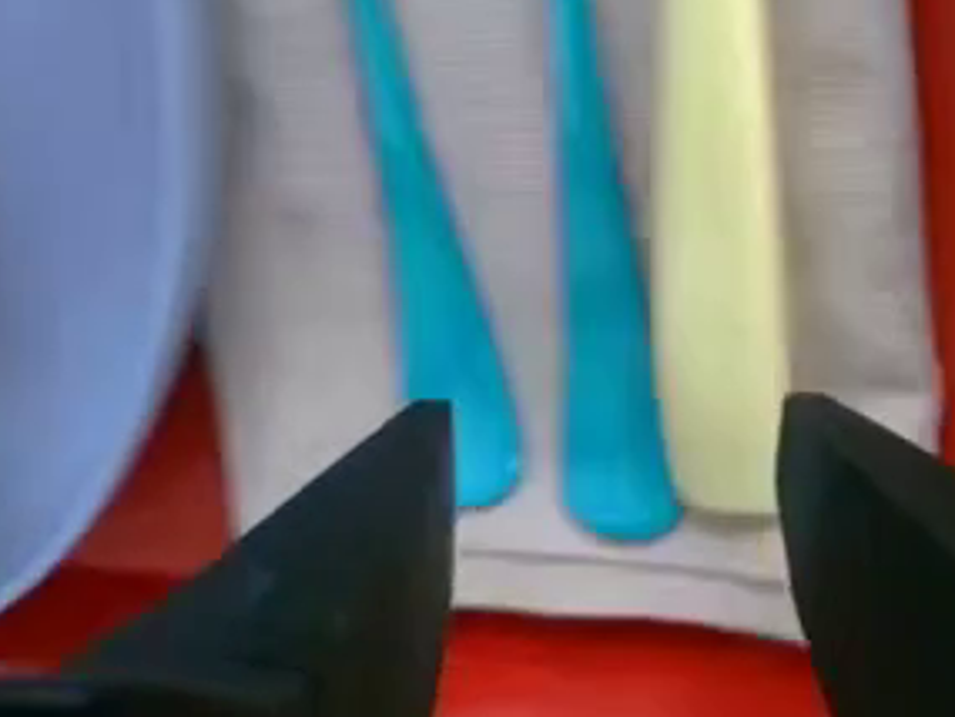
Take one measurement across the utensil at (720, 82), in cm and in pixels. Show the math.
Actual size ≈ 1.6 cm
Edges: (658, 82), (769, 82)
Size in the image = 769 - 658 = 111 px
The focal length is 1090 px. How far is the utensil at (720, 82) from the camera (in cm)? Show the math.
Depth = focal length * actual size / size in the image = 1090 * 1.6 / 111 = 15.7 cm
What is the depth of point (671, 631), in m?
0.181
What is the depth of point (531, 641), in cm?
19.0
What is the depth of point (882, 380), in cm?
15.5
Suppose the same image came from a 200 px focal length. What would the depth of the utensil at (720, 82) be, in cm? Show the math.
Depth = focal length * actual size / size in the image = 200 * 1.6 / 111 = 2.9 cm
